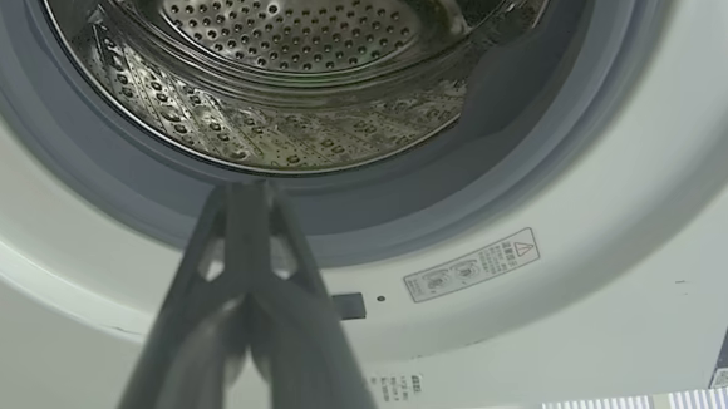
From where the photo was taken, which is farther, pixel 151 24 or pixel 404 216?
pixel 151 24

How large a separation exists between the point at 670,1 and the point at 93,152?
308 millimetres

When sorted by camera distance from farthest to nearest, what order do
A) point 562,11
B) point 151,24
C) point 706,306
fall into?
point 151,24, point 706,306, point 562,11

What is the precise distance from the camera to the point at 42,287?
1.260 ft

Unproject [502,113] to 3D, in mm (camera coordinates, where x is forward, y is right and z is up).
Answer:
(367, 77, 52)

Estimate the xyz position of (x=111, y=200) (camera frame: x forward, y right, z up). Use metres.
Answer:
(0.356, -0.152, 0.002)

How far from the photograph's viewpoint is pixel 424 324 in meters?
0.425

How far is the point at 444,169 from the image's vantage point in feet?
1.261

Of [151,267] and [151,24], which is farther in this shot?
[151,24]

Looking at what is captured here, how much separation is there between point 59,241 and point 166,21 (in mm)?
392

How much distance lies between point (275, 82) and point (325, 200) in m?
0.369

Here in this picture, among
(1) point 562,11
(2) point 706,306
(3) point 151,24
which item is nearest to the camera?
(1) point 562,11

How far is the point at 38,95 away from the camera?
31.6 centimetres

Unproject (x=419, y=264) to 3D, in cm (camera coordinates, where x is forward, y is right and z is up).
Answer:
(40.0, 3.3, -3.7)

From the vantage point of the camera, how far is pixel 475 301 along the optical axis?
0.415 metres

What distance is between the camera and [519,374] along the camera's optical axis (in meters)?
0.434

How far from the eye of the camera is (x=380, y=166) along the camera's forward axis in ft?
1.402

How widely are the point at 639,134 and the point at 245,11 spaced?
0.480m

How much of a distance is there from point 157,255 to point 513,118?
23.0cm

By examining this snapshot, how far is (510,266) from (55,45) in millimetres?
318

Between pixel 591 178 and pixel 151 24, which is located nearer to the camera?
pixel 591 178

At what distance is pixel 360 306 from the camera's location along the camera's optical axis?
419 millimetres

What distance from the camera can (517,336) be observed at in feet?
1.347
